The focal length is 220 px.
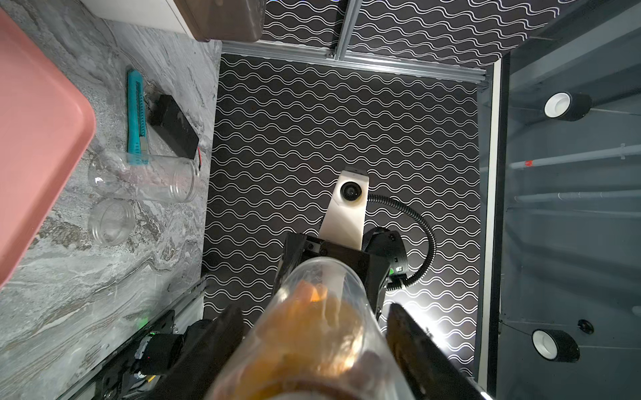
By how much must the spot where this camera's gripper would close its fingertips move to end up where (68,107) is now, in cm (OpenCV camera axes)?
(-28.9, -14.0, 16.7)

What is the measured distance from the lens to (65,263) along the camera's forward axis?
28.1cm

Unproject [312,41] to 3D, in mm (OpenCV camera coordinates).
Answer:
(-10, -465, 753)

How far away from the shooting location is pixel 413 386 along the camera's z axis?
72 mm

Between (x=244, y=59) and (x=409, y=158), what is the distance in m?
0.67

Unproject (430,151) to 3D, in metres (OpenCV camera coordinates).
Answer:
(0.415, -0.130, 0.807)

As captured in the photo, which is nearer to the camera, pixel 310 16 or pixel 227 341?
pixel 227 341

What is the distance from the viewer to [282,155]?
0.77 metres

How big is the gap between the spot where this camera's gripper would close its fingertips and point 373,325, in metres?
0.03

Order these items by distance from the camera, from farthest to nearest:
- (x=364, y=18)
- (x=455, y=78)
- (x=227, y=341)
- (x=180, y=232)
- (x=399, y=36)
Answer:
(x=455, y=78), (x=399, y=36), (x=364, y=18), (x=180, y=232), (x=227, y=341)

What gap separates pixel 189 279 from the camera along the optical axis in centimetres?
62.1

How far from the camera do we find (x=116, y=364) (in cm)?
36.6

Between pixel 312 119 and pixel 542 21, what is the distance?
69.0 centimetres

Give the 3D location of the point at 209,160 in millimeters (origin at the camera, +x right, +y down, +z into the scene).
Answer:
(-331, -86, 698)

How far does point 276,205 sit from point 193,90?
0.39m

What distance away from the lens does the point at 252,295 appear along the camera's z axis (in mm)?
747

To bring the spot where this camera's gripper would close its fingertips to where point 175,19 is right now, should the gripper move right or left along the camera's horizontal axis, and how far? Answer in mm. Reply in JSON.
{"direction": "left", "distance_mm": 168}

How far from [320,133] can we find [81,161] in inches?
24.09

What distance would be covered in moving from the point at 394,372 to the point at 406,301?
81.1 centimetres

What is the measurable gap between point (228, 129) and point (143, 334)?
560 mm

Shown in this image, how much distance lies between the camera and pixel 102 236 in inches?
12.68

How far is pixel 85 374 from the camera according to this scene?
0.32 m

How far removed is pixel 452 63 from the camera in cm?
80.3

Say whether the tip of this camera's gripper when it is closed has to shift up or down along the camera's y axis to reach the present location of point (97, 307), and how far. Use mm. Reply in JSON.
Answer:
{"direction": "down", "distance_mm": 115}

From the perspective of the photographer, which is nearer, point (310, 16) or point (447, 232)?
point (310, 16)

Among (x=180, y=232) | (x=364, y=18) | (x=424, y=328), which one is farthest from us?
(x=424, y=328)

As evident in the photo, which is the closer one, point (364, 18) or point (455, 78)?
point (364, 18)
